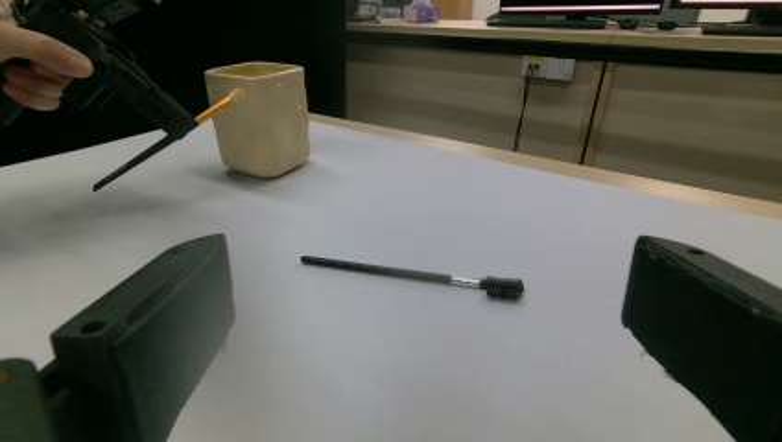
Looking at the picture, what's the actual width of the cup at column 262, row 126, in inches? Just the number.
3.9
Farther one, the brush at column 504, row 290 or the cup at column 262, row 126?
cup
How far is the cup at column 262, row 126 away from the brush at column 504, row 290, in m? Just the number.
0.286
